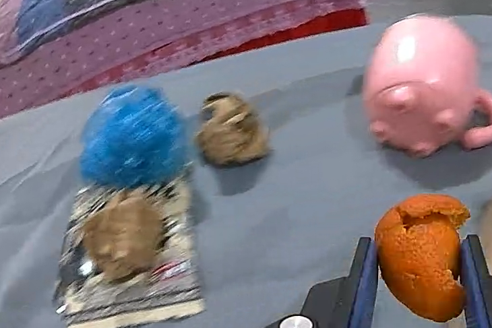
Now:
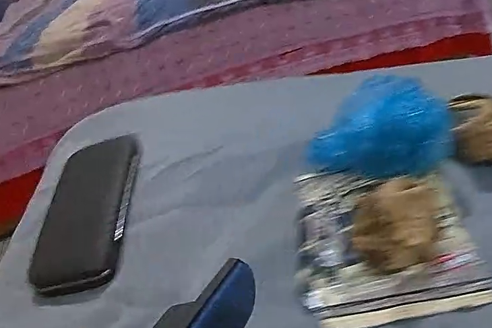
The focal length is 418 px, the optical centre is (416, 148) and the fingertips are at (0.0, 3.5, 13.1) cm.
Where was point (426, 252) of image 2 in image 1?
[143, 263]
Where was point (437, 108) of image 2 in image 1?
[164, 117]
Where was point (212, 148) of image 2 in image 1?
[29, 167]
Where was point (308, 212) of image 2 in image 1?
[71, 226]
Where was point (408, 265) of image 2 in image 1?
[131, 275]
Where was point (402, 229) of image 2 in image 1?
[105, 244]
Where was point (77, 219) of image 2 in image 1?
out of view
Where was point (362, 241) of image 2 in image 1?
[88, 253]
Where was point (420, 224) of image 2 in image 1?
[124, 238]
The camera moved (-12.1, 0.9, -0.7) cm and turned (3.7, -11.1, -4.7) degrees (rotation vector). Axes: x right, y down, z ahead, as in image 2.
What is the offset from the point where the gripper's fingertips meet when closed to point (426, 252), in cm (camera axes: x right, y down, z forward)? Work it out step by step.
In image 1: (143, 263)
Lens distortion: too large to triangulate
Depth by eye ≈ 21.4 cm
Right of the camera ≈ 0.5 cm
Down from the camera ≈ 5.5 cm
From the fingertips = (right, down, depth) − fingertips = (0.5, 5.5, 21.4) − (0.0, 3.5, 13.1) = (0.5, 2.0, 8.3) cm
Would the fingertips close on that exact spot? no
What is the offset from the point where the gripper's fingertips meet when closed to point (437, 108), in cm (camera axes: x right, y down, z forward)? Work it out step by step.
In image 1: (164, 117)
Lens distortion: too large to triangulate
Depth by eye ≈ 25.8 cm
Right of the camera = (x − centre x) × depth / focal length = (437 − 416) × 25.8 / 418 = 1.3 cm
Down from the camera = (y − centre y) × depth / focal length = (108 − 148) × 25.8 / 418 = -2.5 cm
From the fingertips = (right, down, depth) − fingertips = (1.3, -2.5, 25.8) − (0.0, 3.5, 13.1) = (1.3, -6.0, 12.7) cm
Would the fingertips close on that exact spot? no
